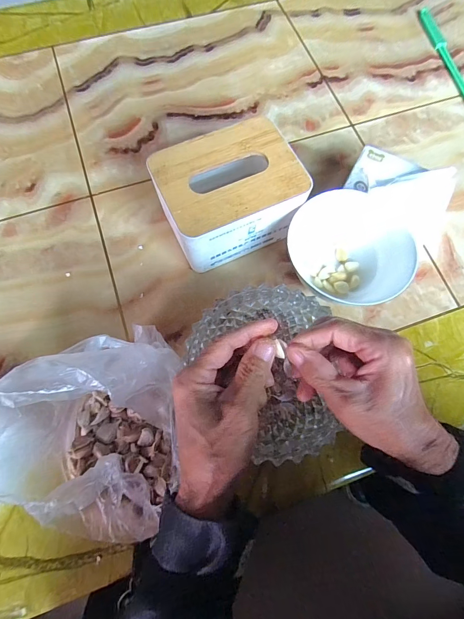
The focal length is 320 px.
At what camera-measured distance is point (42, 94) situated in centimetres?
51.6

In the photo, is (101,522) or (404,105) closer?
(101,522)

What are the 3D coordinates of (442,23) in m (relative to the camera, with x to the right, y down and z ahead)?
(0.384, -0.522, 0.590)

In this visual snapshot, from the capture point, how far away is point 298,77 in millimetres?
535

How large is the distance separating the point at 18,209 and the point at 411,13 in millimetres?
753

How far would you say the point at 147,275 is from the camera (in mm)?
415

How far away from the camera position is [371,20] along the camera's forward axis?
0.588m

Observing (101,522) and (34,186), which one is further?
(34,186)

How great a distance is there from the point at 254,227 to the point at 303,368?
0.599 ft

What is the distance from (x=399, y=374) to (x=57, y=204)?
1.521ft

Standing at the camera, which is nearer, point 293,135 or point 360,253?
point 360,253

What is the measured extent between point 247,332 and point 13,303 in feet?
1.026

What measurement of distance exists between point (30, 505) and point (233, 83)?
0.603m

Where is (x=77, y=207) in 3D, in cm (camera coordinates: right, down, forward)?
(-21.4, -14.1, 44.7)

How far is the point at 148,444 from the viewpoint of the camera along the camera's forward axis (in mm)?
340

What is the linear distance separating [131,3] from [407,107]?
523 millimetres

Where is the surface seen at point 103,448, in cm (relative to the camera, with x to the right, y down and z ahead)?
(-13.2, 14.3, 33.4)

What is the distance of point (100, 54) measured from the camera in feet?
1.787

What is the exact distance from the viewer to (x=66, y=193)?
0.452 meters

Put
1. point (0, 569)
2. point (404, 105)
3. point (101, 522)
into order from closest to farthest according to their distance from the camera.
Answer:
1. point (101, 522)
2. point (0, 569)
3. point (404, 105)

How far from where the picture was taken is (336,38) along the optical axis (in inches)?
22.44

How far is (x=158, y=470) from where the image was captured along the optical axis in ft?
1.077

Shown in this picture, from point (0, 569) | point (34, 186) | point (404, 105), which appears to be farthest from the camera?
point (404, 105)
